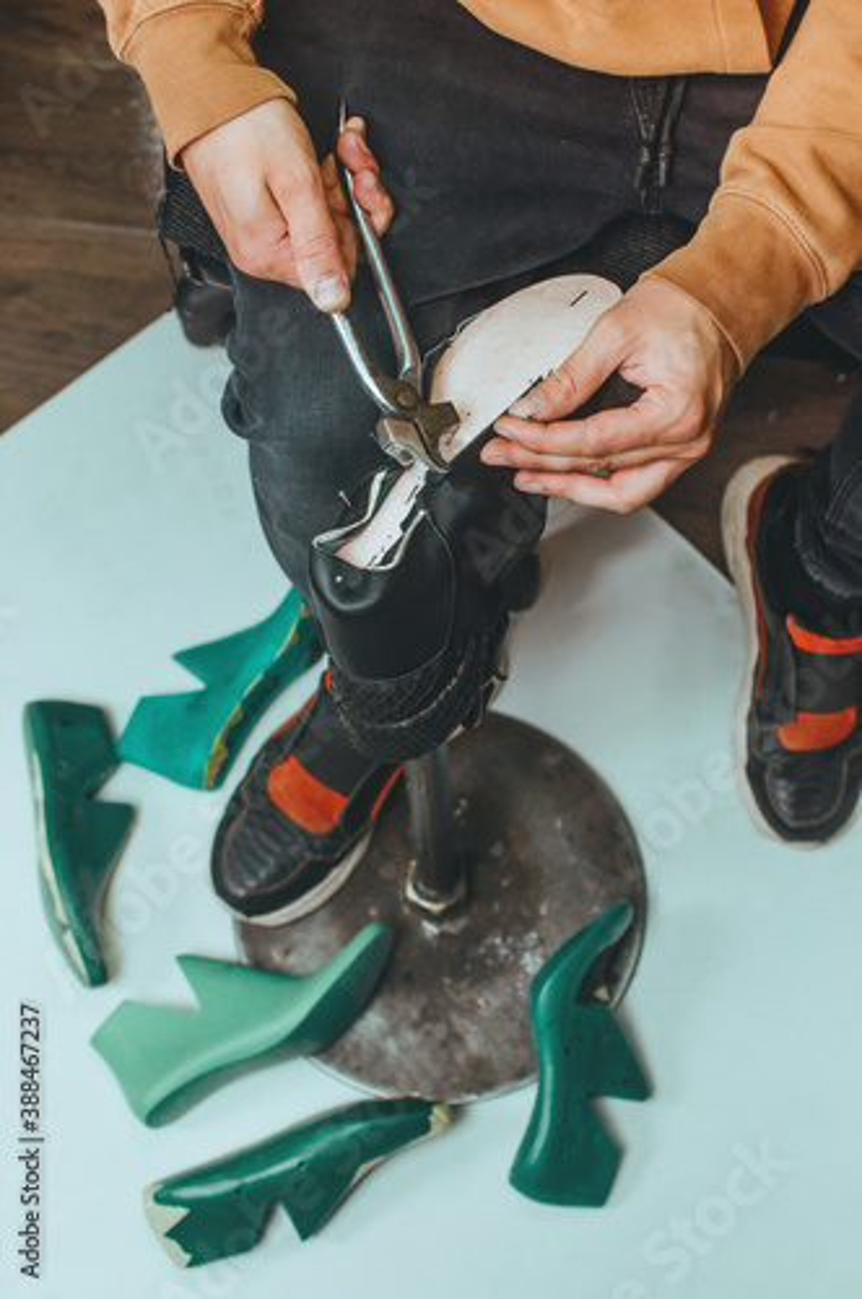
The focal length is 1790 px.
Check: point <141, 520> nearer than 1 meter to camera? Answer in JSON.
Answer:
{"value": false}
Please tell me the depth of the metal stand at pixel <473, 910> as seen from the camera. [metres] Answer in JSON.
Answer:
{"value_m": 1.36}
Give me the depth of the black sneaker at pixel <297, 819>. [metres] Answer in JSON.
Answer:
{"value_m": 1.35}
